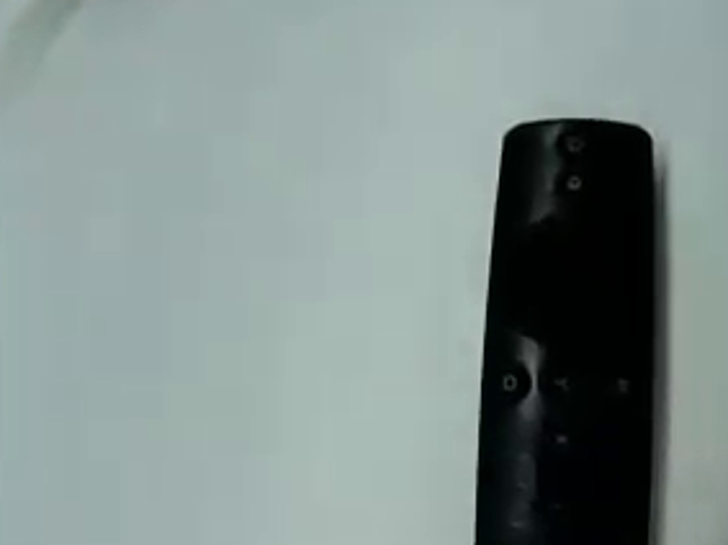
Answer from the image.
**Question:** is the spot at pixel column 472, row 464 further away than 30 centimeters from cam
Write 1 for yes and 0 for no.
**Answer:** 0

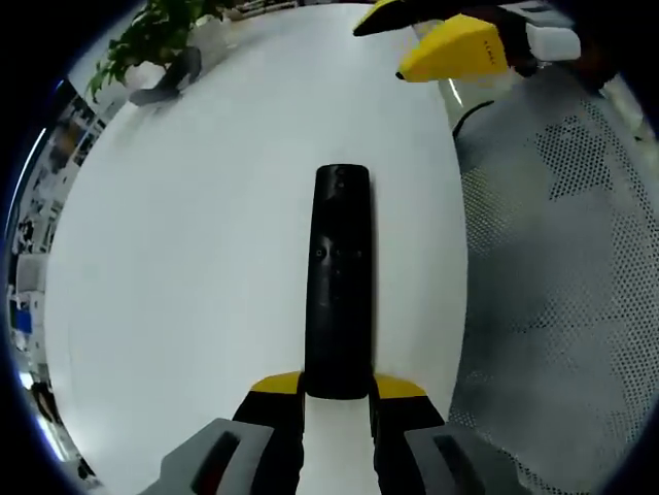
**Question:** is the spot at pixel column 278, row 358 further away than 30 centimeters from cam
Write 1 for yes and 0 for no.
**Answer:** 0

